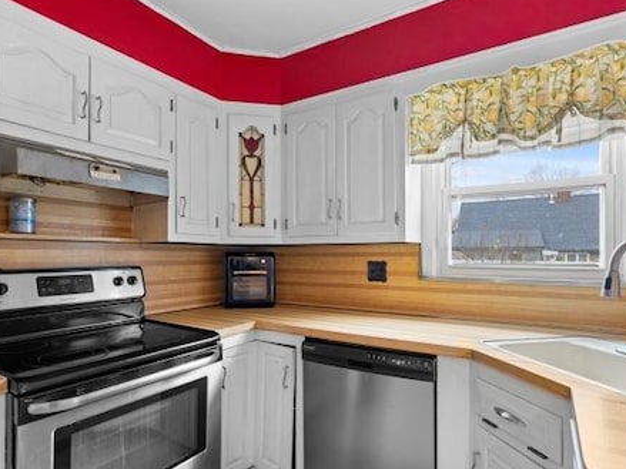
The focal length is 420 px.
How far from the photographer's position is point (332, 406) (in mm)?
1853

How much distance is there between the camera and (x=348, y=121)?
2.33 meters

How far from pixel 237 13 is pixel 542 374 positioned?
7.09ft

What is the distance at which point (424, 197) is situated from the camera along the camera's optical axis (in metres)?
2.32

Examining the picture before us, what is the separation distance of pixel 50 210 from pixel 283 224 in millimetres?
1200

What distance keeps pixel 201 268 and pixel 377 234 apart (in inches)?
44.0

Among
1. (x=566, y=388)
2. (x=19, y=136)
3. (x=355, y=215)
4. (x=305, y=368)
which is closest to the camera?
(x=566, y=388)

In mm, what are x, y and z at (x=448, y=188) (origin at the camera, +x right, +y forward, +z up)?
(723, 2269, 242)

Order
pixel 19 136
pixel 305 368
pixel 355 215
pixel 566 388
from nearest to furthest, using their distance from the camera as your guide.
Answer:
pixel 566 388 → pixel 19 136 → pixel 305 368 → pixel 355 215

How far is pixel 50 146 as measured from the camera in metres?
1.57

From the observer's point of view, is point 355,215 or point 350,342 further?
point 355,215

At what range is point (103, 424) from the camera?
135cm

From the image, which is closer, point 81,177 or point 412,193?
point 81,177

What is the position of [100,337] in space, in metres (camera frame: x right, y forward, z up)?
(-0.89, 1.71, -0.43)

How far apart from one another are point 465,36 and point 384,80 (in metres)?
0.42

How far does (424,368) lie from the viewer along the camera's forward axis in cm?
162

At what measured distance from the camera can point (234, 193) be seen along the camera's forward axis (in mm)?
2450

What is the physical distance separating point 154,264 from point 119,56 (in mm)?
1058

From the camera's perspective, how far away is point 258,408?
81.8 inches

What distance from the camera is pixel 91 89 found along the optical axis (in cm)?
177

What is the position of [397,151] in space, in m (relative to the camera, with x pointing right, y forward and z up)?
(0.43, 2.17, 0.42)

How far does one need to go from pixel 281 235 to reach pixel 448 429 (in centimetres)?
138

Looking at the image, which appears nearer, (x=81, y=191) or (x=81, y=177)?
(x=81, y=177)
